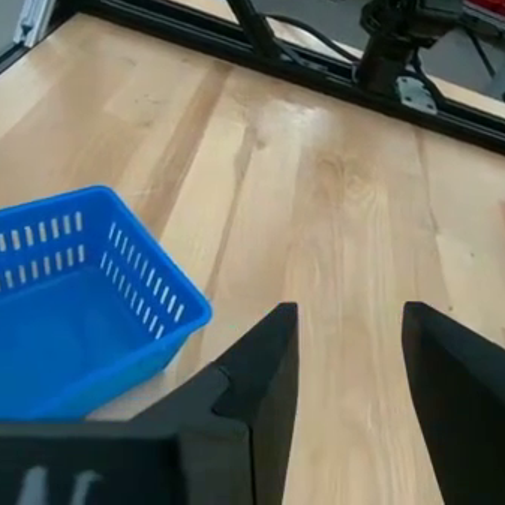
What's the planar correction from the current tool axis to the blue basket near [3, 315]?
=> 7.1 in to the left, 3.1 in down
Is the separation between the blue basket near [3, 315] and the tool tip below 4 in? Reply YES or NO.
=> NO
